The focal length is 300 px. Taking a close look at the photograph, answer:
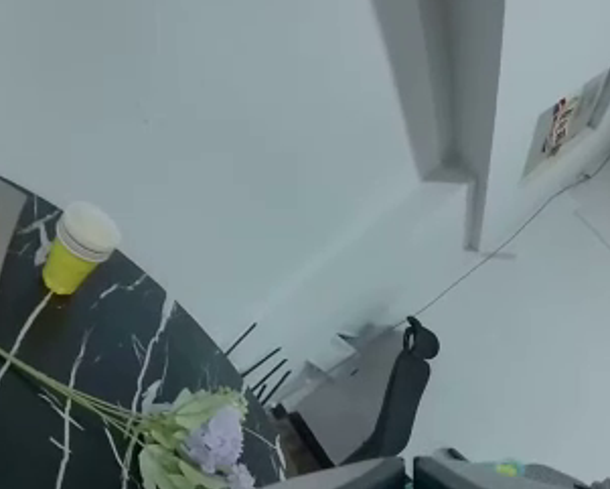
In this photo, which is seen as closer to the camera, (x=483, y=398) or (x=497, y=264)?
(x=483, y=398)

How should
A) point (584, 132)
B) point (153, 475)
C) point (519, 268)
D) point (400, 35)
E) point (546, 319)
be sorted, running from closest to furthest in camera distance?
point (153, 475) → point (400, 35) → point (584, 132) → point (546, 319) → point (519, 268)

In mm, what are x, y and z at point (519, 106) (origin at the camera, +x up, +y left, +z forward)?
(381, -507, 639)

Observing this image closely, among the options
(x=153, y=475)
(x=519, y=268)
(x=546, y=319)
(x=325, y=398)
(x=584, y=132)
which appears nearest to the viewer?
(x=153, y=475)

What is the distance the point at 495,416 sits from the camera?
3.794ft

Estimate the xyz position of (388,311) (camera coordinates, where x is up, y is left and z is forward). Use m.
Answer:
(-0.339, -0.418, 1.506)

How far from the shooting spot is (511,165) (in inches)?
33.82

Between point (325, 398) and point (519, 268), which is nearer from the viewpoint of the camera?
point (519, 268)

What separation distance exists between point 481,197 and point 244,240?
808 millimetres

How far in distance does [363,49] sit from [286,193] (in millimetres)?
354

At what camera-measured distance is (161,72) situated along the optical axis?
0.445 metres

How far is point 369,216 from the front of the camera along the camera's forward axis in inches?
39.58

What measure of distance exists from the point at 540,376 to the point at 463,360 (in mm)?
422

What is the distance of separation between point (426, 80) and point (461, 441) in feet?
5.159

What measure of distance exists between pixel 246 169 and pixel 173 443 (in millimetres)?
511

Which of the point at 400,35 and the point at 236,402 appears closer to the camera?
the point at 236,402

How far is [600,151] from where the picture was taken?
1210 mm

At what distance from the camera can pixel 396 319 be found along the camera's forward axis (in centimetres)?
154.3

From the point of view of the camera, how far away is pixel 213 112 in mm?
535

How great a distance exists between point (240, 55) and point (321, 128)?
0.238 meters

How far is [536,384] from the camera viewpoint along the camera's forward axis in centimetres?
111.6

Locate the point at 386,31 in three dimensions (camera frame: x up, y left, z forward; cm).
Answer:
(42.3, -13.0, 55.0)

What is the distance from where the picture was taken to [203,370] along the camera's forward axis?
48.0 cm
